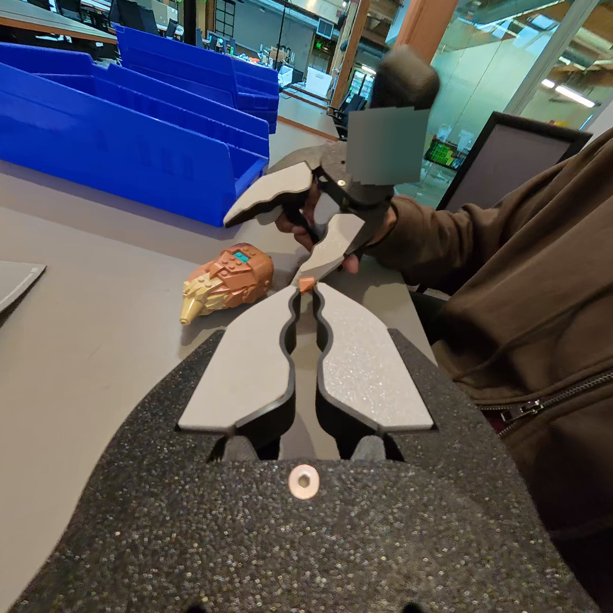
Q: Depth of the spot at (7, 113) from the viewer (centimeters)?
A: Approx. 26.6 cm.
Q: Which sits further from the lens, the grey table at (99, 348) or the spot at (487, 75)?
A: The spot at (487, 75).
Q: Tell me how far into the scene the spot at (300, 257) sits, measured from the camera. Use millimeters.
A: Approx. 347 mm.
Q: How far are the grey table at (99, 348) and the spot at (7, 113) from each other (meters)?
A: Approx. 0.295 m.
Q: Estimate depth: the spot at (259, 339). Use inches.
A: Approx. 3.6 in.
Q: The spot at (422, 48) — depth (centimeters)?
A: Approx. 125.6 cm.
